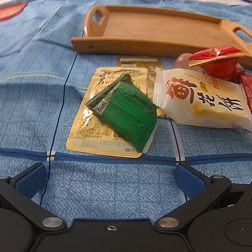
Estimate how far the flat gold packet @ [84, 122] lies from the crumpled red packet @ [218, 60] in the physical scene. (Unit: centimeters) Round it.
15 cm.
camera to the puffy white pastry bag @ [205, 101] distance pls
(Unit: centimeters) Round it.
16 cm.
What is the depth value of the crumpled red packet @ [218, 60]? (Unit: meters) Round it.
0.19 m.
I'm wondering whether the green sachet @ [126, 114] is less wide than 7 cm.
Yes.
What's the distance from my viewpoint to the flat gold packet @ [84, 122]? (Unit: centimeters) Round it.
18 cm.
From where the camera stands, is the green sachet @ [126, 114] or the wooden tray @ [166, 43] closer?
The green sachet.
